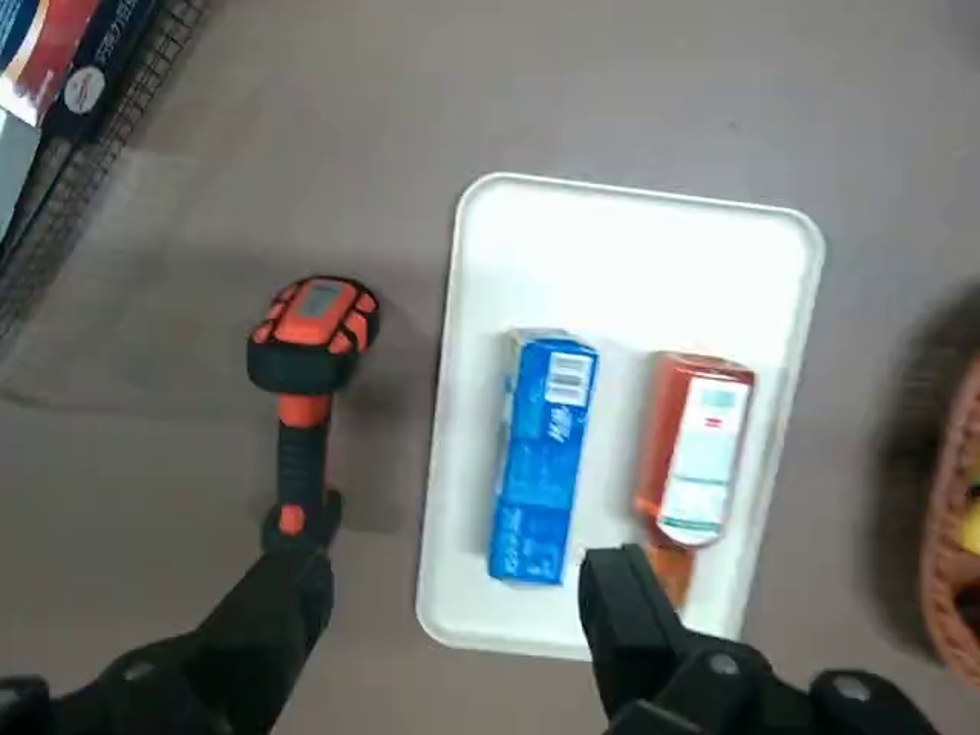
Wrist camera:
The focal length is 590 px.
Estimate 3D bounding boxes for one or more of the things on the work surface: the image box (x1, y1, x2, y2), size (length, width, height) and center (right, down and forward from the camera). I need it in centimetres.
- orange black handheld scanner: [247, 276, 380, 548]; [18.0, 6.6, 9.7]; [-11.9, 3.0, 41.0] cm

